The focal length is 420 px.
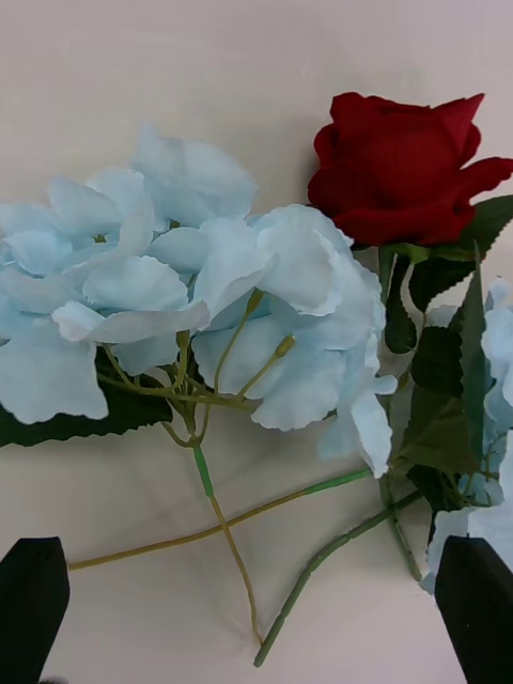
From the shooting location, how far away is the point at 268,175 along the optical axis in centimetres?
20.9

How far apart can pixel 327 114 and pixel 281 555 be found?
0.835ft

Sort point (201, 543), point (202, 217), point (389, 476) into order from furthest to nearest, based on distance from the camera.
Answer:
1. point (389, 476)
2. point (201, 543)
3. point (202, 217)

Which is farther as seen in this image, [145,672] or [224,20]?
[145,672]

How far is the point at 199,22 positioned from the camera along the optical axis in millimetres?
185

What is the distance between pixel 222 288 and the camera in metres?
0.124

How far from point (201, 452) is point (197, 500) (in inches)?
1.20

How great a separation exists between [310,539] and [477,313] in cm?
17.4

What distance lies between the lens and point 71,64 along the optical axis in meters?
0.172

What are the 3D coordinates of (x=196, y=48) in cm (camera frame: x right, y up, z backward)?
(-2.6, 13.3, -18.7)

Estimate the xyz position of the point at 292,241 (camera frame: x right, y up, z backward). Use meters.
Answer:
(0.012, 0.031, -0.130)

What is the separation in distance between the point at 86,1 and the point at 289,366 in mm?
170

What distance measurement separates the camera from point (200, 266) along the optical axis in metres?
0.131

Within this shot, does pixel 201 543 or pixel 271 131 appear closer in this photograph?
pixel 271 131

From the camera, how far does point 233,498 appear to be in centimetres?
23.9

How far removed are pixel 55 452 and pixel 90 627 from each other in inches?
4.14

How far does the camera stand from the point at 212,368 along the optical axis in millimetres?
172

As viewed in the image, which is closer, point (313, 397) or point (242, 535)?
point (313, 397)

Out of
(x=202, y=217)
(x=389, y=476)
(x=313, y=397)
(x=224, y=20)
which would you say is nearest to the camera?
(x=202, y=217)

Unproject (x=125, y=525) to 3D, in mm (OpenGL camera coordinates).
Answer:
(-68, -97, -220)

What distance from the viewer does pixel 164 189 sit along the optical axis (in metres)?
0.128

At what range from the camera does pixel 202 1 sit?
0.604 ft

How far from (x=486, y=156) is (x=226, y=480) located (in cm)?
24.8
